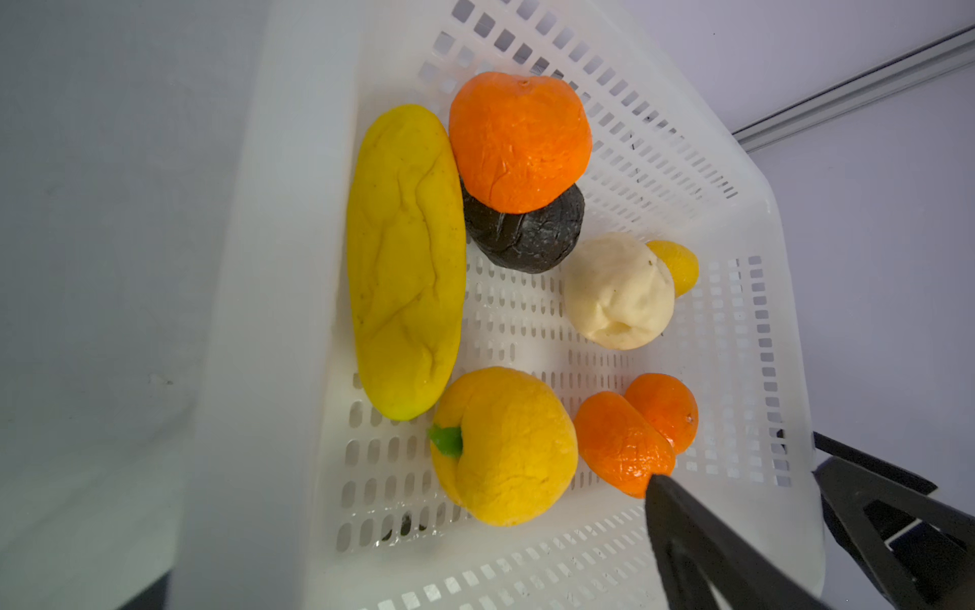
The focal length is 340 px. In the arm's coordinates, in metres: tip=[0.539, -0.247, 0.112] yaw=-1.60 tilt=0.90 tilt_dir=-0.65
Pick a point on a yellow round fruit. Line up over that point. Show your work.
Yellow round fruit: at (672, 252)
Where the gripper would land: (371, 453)
Gap right in the picture ≈ 0.203 m
Gap up in the picture ≈ 0.118 m
Picture right, in the arm's axes = (cos(yaw), sin(yaw)) = (cos(-1.60), sin(-1.60)) = (-0.029, -1.000)
Picture up, in the arm's axes = (-sin(yaw), cos(yaw)) = (1.000, -0.029)
Move = gap right × picture right + gap up × picture up = 0.203 × (-0.029, -1.000) + 0.118 × (1.000, -0.029) = (0.112, -0.206) m
New position = tip + move = (0.539, -0.247) + (0.112, -0.206) = (0.651, -0.453) m
Distance to move = √(0.112² + (-0.206)²) = 0.234 m
Lined up to begin with (within 0.02 m)? 0.234 ≥ 0.02, so no
